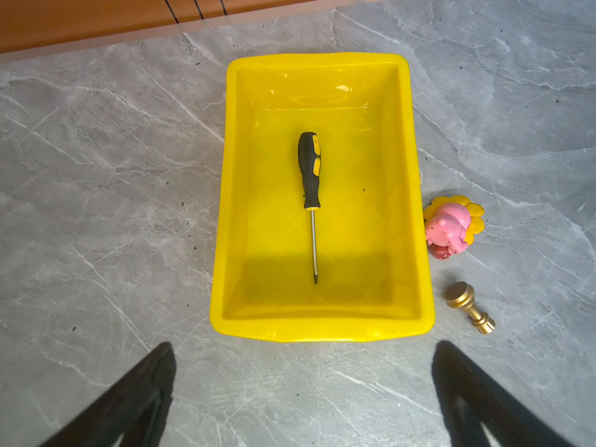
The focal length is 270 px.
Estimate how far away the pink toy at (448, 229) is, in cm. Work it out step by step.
True size ≈ 5.1 cm
Opposite edges: (448, 203), (448, 256)
Apparent size = 256 − 203 = 53 px
Distance = focal length × true size / apparent size = 270 × 5.1 / 53 = 26.0 cm
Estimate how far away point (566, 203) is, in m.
0.302
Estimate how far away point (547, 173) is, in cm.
31.0
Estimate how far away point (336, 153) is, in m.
0.317
